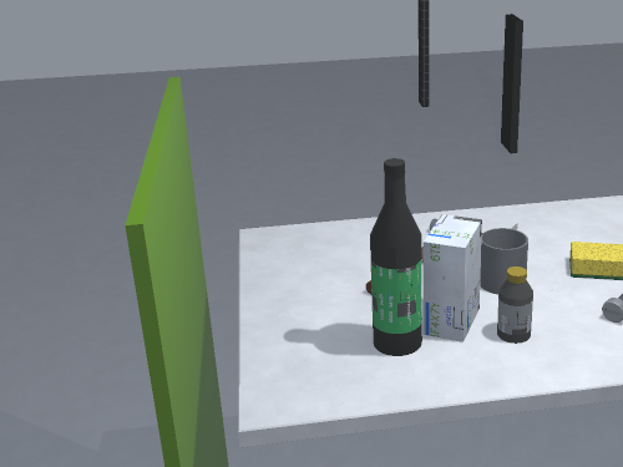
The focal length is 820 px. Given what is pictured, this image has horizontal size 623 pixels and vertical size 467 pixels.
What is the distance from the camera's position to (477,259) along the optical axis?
4.195ft

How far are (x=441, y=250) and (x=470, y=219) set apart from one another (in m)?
0.10

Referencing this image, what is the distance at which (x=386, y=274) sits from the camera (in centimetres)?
118.2

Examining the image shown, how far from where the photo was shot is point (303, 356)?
1258 millimetres

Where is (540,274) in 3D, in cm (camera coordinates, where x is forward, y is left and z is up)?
(143.0, -40.7, -7.4)

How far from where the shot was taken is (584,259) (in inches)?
54.78

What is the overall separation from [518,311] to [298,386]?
0.35m

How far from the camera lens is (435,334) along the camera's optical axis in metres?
1.28

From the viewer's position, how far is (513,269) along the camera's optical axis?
4.024 feet

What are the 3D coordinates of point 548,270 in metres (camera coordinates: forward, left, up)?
(1.439, -0.426, -0.068)

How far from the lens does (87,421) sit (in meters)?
2.34

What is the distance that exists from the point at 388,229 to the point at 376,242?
26mm

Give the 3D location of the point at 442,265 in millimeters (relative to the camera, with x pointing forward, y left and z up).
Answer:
(1217, -197, -49)

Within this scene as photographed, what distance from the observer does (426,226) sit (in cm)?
163.1

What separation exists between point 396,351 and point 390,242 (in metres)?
0.18

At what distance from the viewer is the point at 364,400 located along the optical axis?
1.15 metres

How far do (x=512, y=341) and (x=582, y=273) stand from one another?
24.7 cm

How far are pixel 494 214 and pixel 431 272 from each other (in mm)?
481
